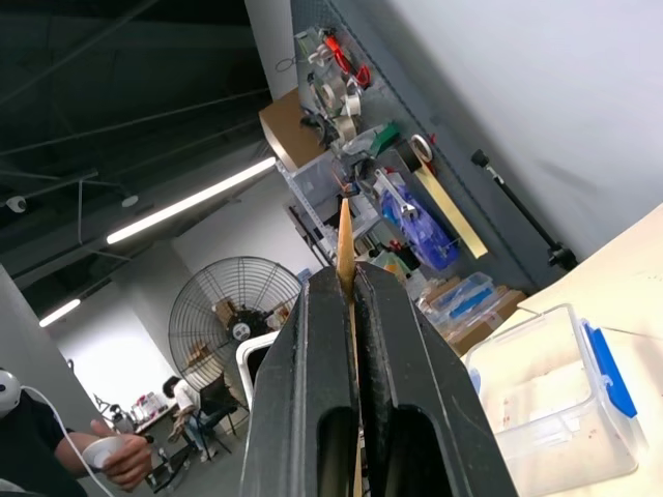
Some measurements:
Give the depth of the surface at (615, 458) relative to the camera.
About 0.315 metres.
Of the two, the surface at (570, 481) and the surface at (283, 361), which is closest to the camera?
The surface at (283, 361).
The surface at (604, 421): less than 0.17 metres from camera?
Nope.
